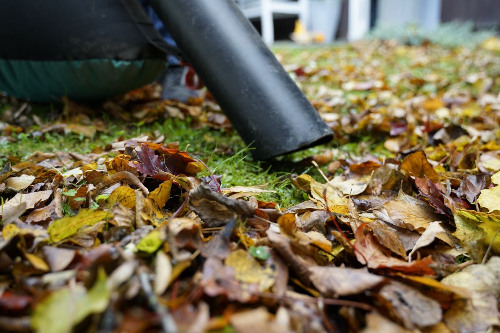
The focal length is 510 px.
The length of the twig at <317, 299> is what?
About 9.5 cm
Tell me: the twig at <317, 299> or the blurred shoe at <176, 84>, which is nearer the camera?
The twig
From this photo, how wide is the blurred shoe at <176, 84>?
About 8.4 cm
